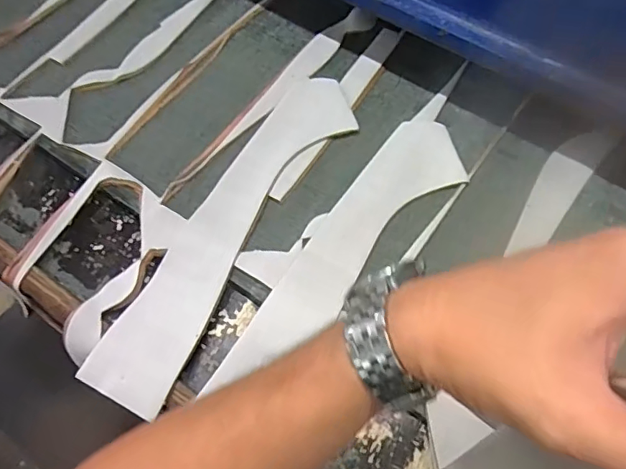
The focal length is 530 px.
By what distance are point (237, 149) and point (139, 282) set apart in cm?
19.2

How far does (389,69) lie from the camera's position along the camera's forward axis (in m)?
0.706

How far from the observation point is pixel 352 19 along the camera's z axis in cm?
72.1

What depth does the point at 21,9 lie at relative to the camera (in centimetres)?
82.6

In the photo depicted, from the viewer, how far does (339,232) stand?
0.585 m

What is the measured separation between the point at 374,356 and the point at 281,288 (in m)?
0.342

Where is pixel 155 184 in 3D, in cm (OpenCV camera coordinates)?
(-18.4, -5.8, 62.2)

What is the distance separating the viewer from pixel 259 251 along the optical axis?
58.1 cm

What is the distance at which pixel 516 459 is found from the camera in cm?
29.4

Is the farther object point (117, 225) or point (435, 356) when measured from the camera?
point (117, 225)

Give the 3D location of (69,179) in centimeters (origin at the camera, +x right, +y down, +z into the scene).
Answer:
(-30.2, -6.8, 66.0)

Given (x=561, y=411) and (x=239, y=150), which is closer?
(x=561, y=411)

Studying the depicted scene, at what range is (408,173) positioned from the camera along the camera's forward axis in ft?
2.024

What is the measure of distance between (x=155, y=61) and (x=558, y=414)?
684 mm

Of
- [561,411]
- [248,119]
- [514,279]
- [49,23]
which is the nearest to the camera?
[561,411]

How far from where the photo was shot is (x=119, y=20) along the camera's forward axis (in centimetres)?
77.4

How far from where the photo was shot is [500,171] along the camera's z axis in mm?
619

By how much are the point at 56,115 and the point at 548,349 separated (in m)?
0.682

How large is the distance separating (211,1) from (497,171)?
0.480 meters

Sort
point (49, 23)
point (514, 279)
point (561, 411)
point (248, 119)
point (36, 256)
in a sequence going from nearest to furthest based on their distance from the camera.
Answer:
1. point (561, 411)
2. point (514, 279)
3. point (36, 256)
4. point (248, 119)
5. point (49, 23)

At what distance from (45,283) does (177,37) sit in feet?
1.255

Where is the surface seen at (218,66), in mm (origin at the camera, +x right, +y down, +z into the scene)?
(-127, -226, 714)

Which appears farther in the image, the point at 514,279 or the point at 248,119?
the point at 248,119
